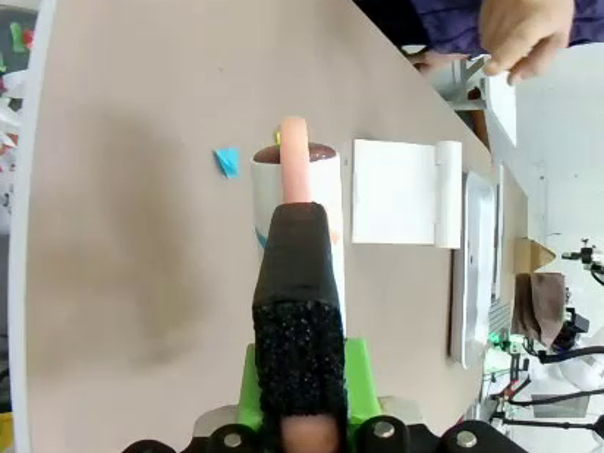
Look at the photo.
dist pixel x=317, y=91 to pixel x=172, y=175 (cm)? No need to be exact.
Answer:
20
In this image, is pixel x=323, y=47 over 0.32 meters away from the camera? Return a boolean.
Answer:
true
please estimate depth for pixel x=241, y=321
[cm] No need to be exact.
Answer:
36
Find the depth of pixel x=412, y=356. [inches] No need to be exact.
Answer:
28
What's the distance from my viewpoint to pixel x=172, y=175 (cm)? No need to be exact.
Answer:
30
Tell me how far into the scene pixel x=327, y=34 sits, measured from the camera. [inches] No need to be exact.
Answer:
18
